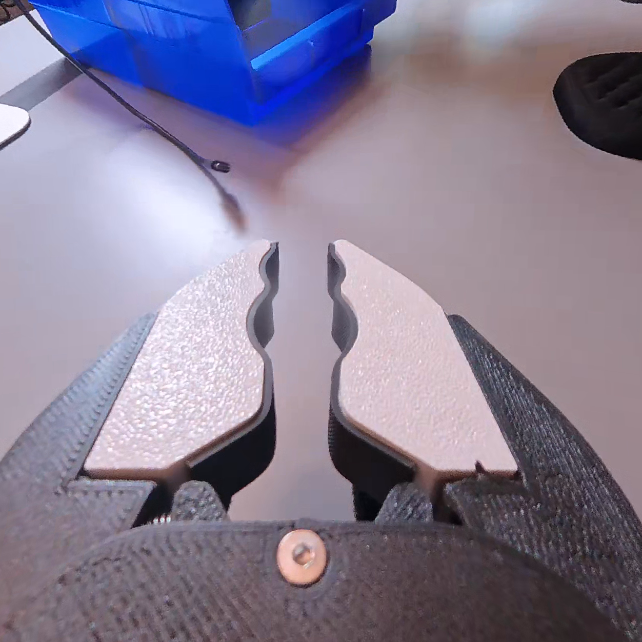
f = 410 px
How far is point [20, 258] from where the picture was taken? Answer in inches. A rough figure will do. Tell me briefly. Roughly 9 inches from the viewpoint.
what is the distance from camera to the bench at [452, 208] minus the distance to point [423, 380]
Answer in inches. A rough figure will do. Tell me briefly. 7 inches behind.
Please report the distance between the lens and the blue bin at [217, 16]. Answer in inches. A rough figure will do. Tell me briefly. Around 9 inches.
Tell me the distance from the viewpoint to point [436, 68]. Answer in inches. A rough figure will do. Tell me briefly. It's 14 inches away.
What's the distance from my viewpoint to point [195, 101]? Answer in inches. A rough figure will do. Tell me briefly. The camera is 13 inches from point [195, 101].
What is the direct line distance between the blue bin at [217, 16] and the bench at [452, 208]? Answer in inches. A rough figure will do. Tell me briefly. roughly 7 inches
